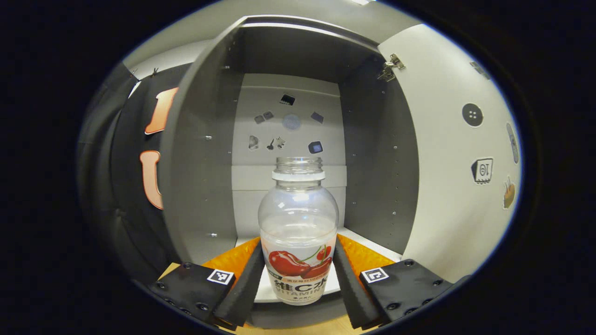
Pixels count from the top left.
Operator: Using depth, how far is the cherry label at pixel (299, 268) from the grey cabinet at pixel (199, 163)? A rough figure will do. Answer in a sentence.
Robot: The segment joining the cherry label at pixel (299, 268) and the grey cabinet at pixel (199, 163) has a length of 180 millimeters.
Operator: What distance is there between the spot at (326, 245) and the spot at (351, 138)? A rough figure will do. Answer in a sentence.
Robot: The actual distance between the spot at (326, 245) and the spot at (351, 138) is close to 423 millimeters.
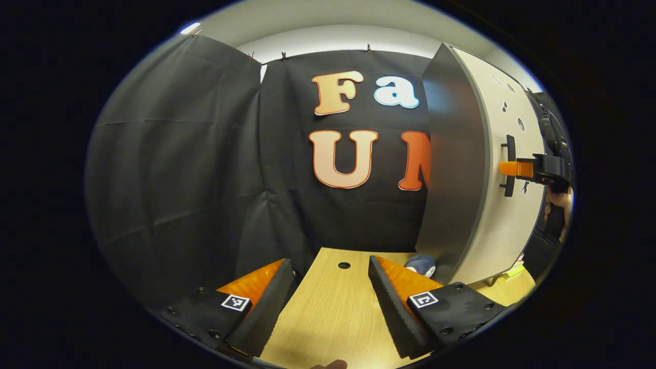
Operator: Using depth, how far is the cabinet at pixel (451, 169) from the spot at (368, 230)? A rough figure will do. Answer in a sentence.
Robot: The segment joining the cabinet at pixel (451, 169) and the spot at (368, 230) has a length of 545 millimeters.
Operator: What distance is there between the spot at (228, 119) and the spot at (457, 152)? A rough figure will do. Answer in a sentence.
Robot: The actual distance between the spot at (228, 119) and the spot at (457, 152) is close to 852 millimeters.
